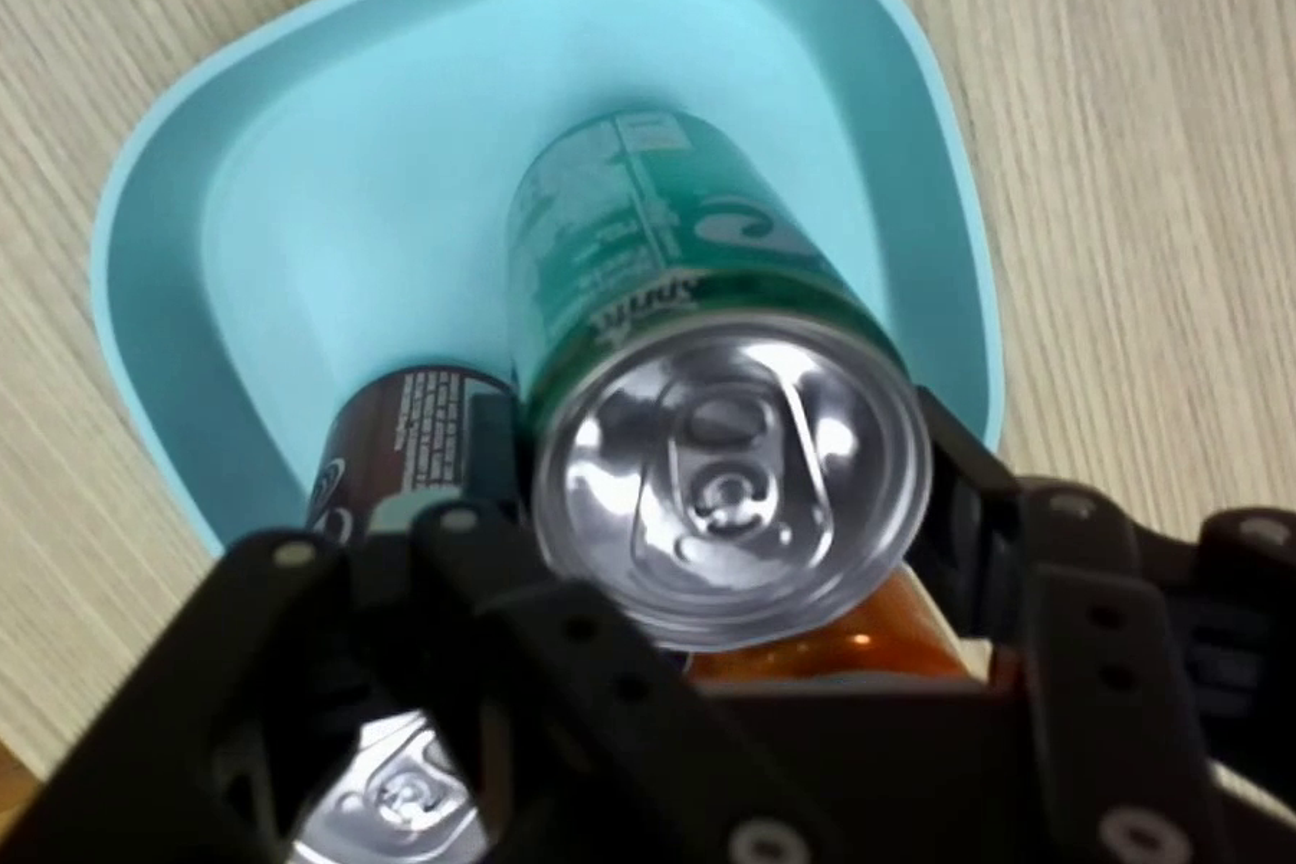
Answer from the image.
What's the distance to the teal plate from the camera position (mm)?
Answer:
244 mm or so.
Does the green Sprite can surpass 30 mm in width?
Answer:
yes
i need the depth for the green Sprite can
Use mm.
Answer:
That's 142 mm.
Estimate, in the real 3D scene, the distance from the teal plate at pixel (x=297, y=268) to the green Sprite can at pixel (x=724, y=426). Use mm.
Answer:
~132 mm
